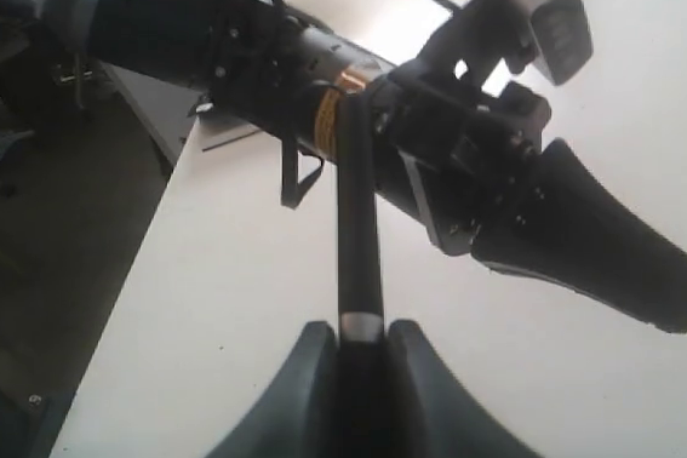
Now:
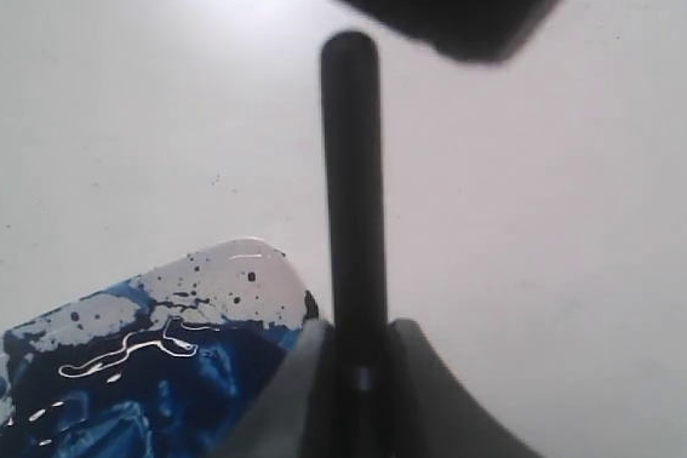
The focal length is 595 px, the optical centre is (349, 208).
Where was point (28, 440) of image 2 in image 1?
out of view
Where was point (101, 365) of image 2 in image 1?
out of view
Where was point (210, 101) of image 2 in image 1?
[415, 289]
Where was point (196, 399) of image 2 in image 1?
out of view
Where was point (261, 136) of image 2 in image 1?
[461, 321]
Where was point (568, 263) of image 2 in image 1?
out of view
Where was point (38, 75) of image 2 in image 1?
[279, 271]
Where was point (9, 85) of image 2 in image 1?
[258, 279]
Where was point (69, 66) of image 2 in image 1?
[303, 262]
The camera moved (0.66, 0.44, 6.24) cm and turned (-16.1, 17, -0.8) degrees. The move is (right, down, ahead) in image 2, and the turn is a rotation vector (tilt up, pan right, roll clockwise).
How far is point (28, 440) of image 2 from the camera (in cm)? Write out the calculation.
Match in image 1: out of view, so can't triangulate
Estimated depth ~ 30.6 cm
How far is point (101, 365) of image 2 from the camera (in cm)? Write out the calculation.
Match in image 1: out of view, so can't triangulate
Estimated depth ~ 32.5 cm
